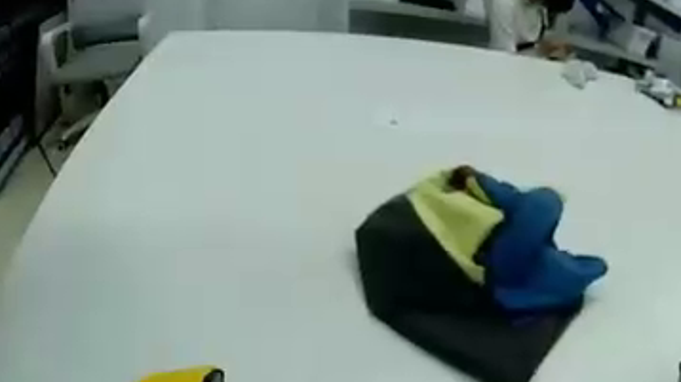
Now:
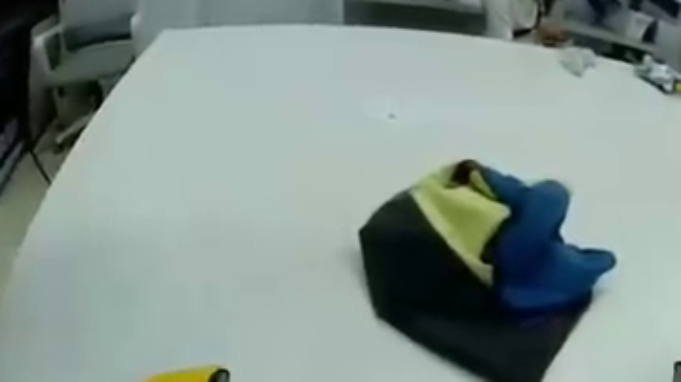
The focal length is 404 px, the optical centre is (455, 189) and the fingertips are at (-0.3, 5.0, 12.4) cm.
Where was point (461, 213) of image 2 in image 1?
[456, 217]
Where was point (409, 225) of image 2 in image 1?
[404, 227]
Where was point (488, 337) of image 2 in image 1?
[480, 337]
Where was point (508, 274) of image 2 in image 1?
[501, 276]
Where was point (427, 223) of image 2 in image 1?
[421, 225]
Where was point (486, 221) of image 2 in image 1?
[479, 225]
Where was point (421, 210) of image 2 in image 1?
[416, 212]
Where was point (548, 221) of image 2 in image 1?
[541, 226]
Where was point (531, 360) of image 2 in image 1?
[522, 360]
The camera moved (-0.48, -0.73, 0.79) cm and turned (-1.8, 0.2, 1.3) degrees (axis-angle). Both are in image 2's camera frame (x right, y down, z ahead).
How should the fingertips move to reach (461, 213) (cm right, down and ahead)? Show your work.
In image 1: (456, 217)
Lens distortion: small
With the camera's turn undone = (456, 217) rotated by (1.8, -0.2, -1.3) degrees = (455, 204)
Disparity in y = 204 - 213 = -9 px, too small to triangulate
Estimated depth ≈ 33.8 cm
Right of the camera = (x - centre x) · depth / focal length = (461 - 455) · 33.8 / 404 = 0.5 cm
Down from the camera = (y - centre y) · depth / focal length = (213 - 189) · 33.8 / 404 = 2.0 cm
Offset = (right, down, depth) - fingertips = (0.5, 2.0, 33.8) - (-0.3, 5.0, 12.4) = (0.8, -3.0, 21.4) cm
Would closing now pinch that exact spot? no
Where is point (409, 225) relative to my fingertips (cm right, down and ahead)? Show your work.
In image 1: (404, 227)
Lens distortion: too large to triangulate
Estimated depth ≈ 32.3 cm
Right of the camera = (x - centre x) · depth / focal length = (409 - 455) · 32.3 / 404 = -3.7 cm
Down from the camera = (y - centre y) · depth / focal length = (225 - 189) · 32.3 / 404 = 2.9 cm
Offset = (right, down, depth) - fingertips = (-3.7, 2.9, 32.3) - (-0.3, 5.0, 12.4) = (-3.4, -2.1, 19.9) cm
Would closing now pinch that exact spot? no
